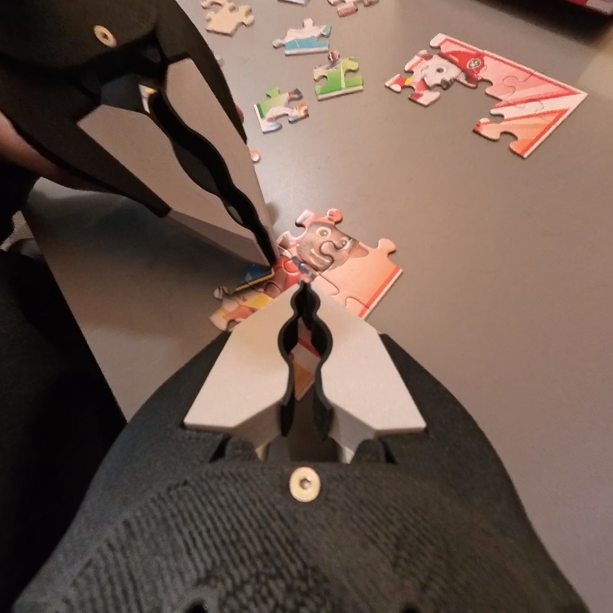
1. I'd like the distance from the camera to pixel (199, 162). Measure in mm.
142 millimetres
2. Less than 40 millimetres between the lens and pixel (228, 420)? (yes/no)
no
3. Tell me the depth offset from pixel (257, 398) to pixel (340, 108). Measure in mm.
130 millimetres
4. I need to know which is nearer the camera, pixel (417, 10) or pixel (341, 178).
pixel (341, 178)
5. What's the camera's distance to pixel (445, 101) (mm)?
189 millimetres
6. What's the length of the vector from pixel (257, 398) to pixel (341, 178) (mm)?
165 millimetres
